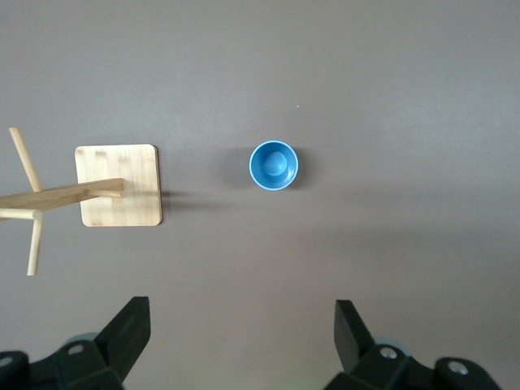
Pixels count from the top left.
Measured from the fingertips, the small light-blue tapered plastic cup seen at (x=273, y=164) is 443 mm away.
